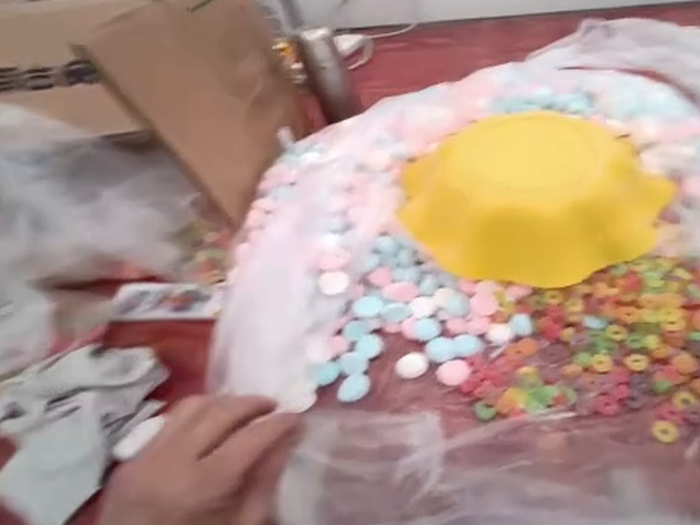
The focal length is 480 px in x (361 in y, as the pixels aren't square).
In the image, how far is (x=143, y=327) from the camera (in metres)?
0.567

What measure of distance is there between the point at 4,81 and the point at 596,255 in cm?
55.4

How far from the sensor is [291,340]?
415 mm

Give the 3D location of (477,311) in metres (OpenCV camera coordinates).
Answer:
(0.113, 0.057, 0.423)

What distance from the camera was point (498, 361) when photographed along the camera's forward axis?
411 mm

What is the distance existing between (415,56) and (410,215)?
71.0cm

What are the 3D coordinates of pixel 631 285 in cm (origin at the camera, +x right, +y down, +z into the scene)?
(23.3, 2.8, 37.1)

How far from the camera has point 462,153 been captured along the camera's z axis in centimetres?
38.6

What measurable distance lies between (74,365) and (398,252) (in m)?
0.293

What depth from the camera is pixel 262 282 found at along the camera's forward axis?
1.465 feet

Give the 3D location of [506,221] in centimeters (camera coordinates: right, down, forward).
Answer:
(12.7, -4.3, 37.4)

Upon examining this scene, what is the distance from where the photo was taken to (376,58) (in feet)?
3.055

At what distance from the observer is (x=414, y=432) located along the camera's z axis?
38.7cm

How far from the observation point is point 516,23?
1010 mm

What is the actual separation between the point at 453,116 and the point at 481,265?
0.752 ft

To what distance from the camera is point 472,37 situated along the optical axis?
3.119 ft
